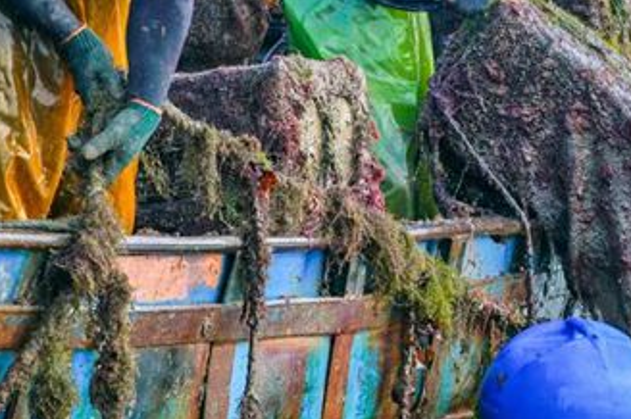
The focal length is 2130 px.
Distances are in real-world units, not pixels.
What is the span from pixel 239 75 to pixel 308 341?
93 centimetres

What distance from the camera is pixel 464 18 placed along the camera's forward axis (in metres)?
7.90

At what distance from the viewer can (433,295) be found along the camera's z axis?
701 cm

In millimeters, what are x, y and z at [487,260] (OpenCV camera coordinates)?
(619, 183, 7650)

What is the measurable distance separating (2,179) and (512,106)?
2.27 metres

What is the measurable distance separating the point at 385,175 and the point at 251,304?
1627 millimetres

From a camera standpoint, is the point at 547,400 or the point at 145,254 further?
the point at 547,400

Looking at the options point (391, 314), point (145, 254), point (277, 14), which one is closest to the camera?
point (145, 254)

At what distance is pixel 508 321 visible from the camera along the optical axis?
25.6 ft

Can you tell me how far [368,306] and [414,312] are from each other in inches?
8.5

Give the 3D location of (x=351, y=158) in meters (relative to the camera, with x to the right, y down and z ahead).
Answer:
(0.12, -0.17, 7.15)

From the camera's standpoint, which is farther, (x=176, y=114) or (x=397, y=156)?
(x=397, y=156)

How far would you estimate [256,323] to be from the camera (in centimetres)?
629

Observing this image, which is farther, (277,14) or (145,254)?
(277,14)

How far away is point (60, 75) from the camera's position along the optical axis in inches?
246

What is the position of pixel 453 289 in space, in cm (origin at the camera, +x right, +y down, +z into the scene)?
(46, 27, 720)

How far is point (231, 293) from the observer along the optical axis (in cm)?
626

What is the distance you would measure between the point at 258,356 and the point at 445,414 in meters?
1.42

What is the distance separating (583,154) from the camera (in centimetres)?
777

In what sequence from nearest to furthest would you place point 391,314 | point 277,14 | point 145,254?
point 145,254 → point 391,314 → point 277,14

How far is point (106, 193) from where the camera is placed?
19.6 feet

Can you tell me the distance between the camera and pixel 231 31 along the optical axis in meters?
8.55

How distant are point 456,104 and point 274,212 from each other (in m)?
1.45
